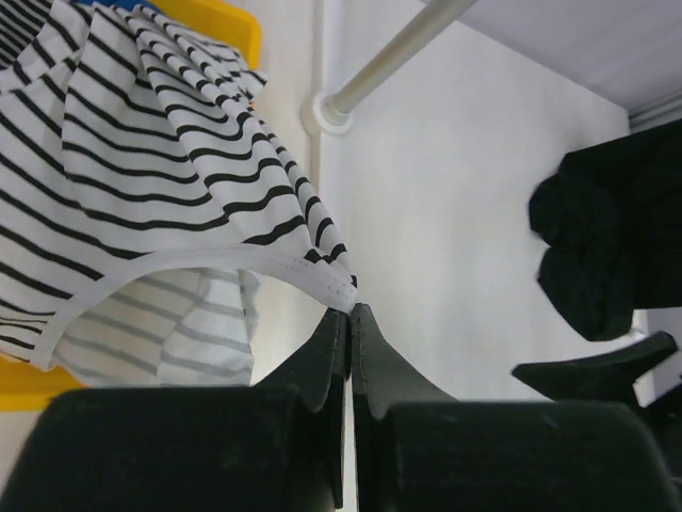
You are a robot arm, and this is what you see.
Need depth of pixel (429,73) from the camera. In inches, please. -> 23.9 inches, roughly.
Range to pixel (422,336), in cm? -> Depth: 52.9 centimeters.
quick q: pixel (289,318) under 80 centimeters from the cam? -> Yes
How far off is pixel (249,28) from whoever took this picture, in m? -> Close to 0.410 meters.
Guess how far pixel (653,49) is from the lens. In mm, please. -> Close to 714 millimeters.
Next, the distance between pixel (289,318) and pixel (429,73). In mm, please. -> Somewhere around 414 millimeters.
